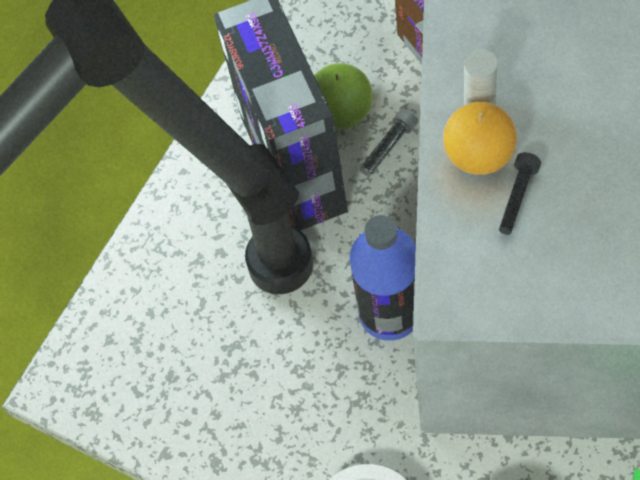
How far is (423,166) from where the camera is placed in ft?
4.31

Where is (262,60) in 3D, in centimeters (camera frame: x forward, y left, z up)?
(142.7, 5.7, 17.7)

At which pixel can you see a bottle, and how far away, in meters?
(384,279), 1.375 meters

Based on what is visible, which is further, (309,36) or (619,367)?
(309,36)

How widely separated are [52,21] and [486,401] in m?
0.55

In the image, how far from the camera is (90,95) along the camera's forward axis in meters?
2.78

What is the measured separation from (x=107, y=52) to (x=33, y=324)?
1.59 metres

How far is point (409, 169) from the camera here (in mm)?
1586

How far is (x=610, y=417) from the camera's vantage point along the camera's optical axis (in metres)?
1.38

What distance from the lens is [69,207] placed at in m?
2.67

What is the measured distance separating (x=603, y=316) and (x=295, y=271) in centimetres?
38.3

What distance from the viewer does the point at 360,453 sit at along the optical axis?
1.44m

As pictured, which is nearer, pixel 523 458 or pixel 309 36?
pixel 523 458

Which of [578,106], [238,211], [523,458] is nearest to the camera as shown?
[578,106]

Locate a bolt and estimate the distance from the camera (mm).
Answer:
(389, 140), 1582 mm

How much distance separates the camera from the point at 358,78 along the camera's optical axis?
61.88 inches

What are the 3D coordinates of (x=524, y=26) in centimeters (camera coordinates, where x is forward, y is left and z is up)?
(137.2, -19.4, 20.3)

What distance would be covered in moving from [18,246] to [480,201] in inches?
60.02

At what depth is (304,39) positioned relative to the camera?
1677 millimetres
